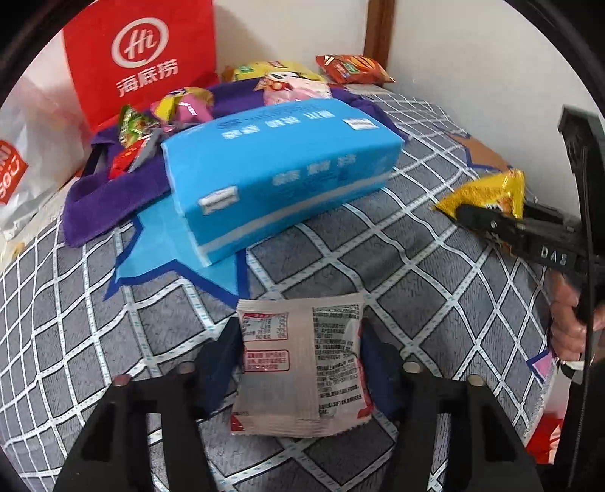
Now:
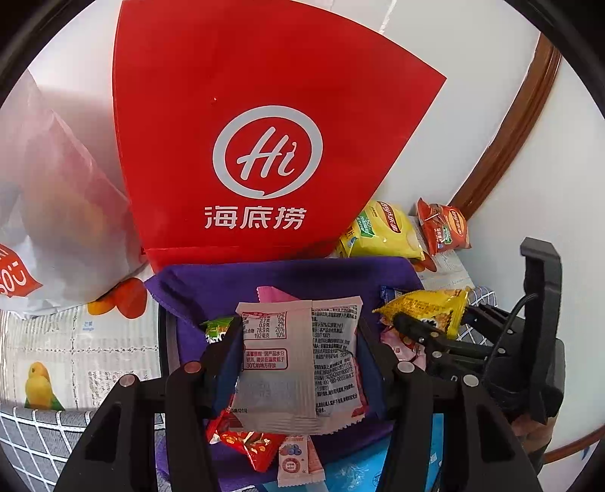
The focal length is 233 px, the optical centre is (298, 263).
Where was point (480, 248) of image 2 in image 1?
[405, 81]
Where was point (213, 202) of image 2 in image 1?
[120, 78]
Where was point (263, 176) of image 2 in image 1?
[141, 52]
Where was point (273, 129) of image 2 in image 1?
[136, 30]
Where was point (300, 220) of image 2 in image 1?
[175, 66]
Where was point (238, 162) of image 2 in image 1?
[125, 52]
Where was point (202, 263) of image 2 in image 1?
hidden
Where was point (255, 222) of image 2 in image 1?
[148, 79]
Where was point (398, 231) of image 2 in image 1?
[284, 67]
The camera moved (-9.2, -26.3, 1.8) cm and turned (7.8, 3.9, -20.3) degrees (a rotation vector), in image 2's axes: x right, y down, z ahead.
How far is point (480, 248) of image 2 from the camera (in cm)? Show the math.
In image 1: (405, 81)
Lens distortion: too large to triangulate
Depth by eye: about 50.4 cm
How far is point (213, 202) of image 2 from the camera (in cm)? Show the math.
In image 1: (120, 78)
Lens distortion: too large to triangulate
Depth by eye: about 18.1 cm
